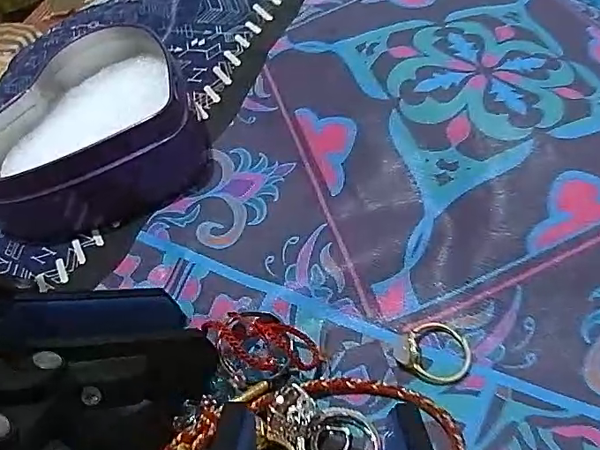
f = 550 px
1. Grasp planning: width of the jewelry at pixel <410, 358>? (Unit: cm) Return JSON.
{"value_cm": 2.0}
